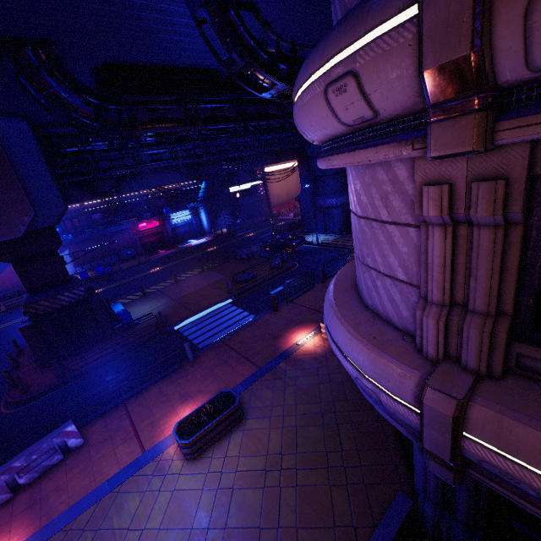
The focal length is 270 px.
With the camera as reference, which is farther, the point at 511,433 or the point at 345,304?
the point at 345,304

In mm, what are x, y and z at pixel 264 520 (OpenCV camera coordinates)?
(-156, 6143, 6652)

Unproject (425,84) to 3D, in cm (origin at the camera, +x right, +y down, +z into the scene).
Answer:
(139, -167, 243)

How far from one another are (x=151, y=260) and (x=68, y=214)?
612 inches

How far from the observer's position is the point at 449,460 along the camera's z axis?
3.69 metres

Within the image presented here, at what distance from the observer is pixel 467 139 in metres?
2.43

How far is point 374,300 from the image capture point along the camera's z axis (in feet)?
18.5

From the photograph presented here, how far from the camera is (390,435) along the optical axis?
26.1ft

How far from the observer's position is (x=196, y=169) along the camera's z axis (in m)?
23.6

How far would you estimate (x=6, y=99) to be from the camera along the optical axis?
11.2 meters

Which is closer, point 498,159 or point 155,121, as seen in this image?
point 498,159

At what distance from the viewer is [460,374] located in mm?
3779

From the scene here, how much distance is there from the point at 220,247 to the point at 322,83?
32.7 m

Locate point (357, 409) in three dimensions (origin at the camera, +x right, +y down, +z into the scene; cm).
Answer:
(291, 462, 899)

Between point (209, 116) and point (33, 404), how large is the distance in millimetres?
15664

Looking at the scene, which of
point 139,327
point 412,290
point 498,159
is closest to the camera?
point 498,159

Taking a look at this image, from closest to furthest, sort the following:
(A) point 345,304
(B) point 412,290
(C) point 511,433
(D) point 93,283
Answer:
(C) point 511,433
(B) point 412,290
(A) point 345,304
(D) point 93,283

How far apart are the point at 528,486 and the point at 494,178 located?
3530mm

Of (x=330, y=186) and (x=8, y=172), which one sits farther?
(x=330, y=186)

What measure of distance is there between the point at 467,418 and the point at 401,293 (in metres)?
1.97

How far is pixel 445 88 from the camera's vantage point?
7.76 ft

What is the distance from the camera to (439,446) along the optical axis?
3.74m

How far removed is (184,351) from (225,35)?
43.7ft
